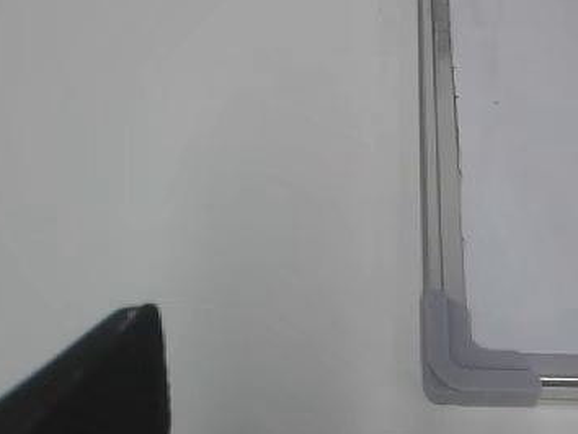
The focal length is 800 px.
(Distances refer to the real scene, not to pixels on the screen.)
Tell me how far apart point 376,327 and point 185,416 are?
0.295 ft

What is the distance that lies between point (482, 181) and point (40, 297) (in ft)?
0.72

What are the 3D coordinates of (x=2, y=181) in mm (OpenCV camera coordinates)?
(-147, -19, 437)

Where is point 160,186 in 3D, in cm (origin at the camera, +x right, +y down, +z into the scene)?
(-6.6, -1.6, 42.5)

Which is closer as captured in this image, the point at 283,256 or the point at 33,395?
the point at 33,395

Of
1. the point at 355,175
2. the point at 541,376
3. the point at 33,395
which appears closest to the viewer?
the point at 33,395

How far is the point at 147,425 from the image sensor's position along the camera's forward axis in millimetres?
117

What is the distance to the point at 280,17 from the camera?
1.605 feet

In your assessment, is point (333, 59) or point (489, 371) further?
point (333, 59)

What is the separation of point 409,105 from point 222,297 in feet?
0.49

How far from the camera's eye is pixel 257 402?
1.161ft

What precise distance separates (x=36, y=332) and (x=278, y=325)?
0.358ft

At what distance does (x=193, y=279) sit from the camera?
0.39 m

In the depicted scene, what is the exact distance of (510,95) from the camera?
432 millimetres

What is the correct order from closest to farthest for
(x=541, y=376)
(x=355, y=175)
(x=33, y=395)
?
(x=33, y=395) → (x=541, y=376) → (x=355, y=175)

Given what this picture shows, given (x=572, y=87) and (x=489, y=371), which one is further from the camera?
(x=572, y=87)

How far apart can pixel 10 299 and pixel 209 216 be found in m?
0.10

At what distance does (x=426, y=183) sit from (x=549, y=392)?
0.392 feet

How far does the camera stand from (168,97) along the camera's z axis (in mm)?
461

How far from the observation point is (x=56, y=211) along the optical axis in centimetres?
42.2

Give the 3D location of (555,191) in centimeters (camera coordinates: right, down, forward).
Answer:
(13.4, -1.2, 39.3)

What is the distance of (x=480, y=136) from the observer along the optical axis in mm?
418

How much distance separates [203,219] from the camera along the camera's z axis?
41.0 centimetres
